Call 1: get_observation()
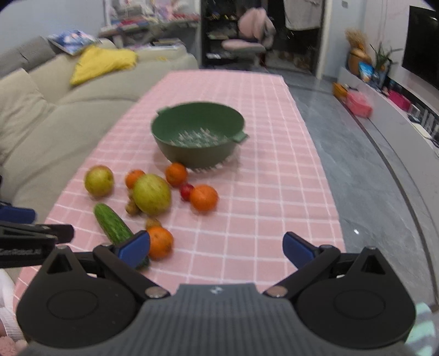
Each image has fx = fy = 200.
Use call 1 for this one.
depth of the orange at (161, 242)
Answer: About 11.2 inches
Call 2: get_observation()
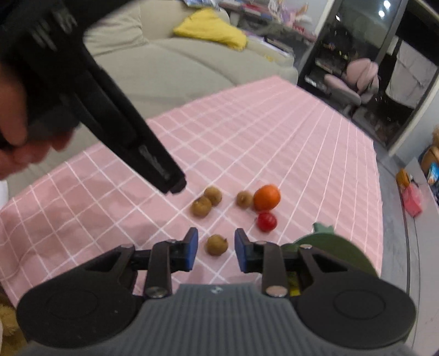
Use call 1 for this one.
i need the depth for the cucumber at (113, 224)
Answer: About 11.7 inches
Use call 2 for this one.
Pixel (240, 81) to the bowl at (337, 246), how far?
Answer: About 28.6 inches
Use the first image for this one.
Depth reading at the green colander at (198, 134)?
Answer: About 19.7 inches
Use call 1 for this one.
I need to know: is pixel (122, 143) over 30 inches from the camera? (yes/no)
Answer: No
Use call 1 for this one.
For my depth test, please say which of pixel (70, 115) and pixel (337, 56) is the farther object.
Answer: Pixel (337, 56)
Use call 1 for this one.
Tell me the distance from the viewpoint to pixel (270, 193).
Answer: About 15.6 inches
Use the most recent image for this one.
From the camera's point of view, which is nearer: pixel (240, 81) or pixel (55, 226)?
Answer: Pixel (55, 226)
